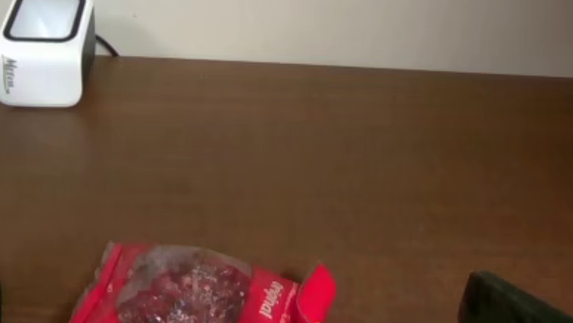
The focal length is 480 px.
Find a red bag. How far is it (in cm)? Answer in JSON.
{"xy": [181, 320], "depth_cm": 24.6}
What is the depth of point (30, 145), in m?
0.433
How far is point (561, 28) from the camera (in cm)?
60.9
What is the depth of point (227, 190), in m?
0.396
